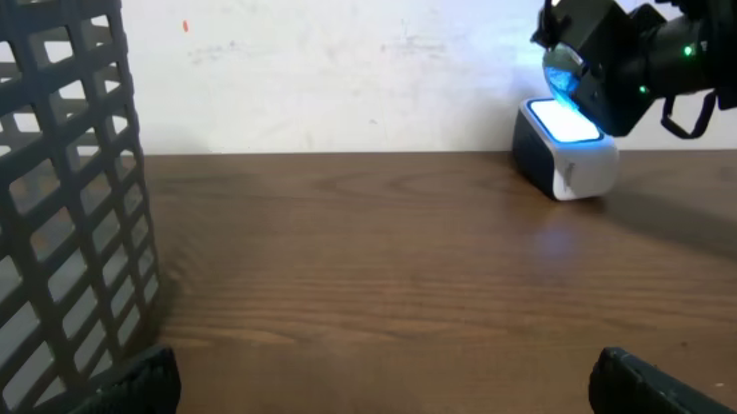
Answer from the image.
**Question:** From the camera's viewpoint, is the spot at pixel 238,204 closer in than the spot at pixel 20,287?
[1] No
[2] Yes
**Answer:** 1

**Question:** camera to the spot at pixel 222,167 distance pls
[1] 58.6 cm
[2] 88.2 cm
**Answer:** 1

**Question:** So how far away from us is the spot at pixel 251,363 in this picture?
[1] 50.6 cm
[2] 30.7 cm
[3] 83.5 cm
**Answer:** 2

**Question:** Could you tell me how far apart the spot at pixel 20,287 and the spot at pixel 222,167 really are?
[1] 80.5 cm
[2] 21.2 cm
[3] 41.3 cm
**Answer:** 3

**Question:** Would you say the spot at pixel 652,100 lies more than 17 cm from where the camera is?
[1] No
[2] Yes
**Answer:** 2

